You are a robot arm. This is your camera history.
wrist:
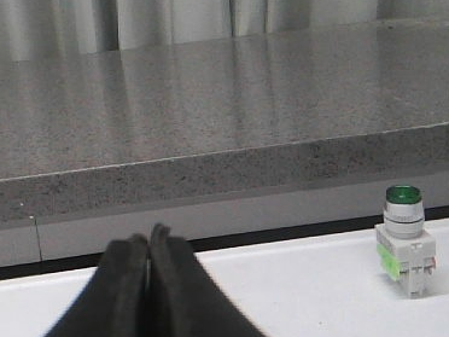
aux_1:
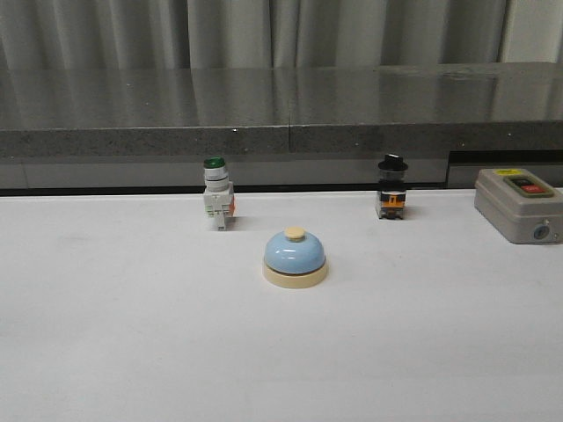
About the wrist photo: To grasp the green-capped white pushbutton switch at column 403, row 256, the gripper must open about 4.0 cm.
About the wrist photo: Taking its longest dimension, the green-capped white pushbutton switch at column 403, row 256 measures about 8.6 cm.
